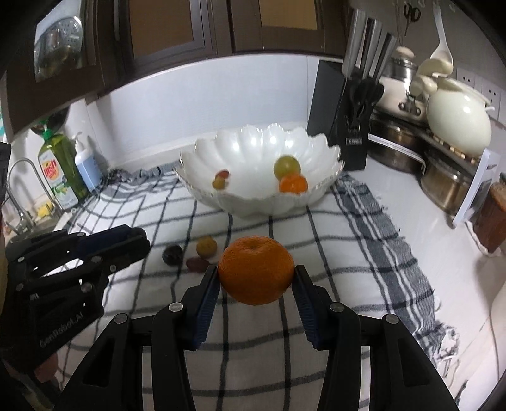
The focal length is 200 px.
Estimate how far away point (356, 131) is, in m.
0.323
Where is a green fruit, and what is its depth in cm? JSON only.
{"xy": [287, 164], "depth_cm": 31.9}
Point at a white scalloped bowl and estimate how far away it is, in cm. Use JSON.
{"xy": [248, 151], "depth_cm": 41.7}
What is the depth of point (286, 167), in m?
0.320
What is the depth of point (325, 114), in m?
0.334
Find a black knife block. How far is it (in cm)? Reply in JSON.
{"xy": [331, 112], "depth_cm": 31.2}
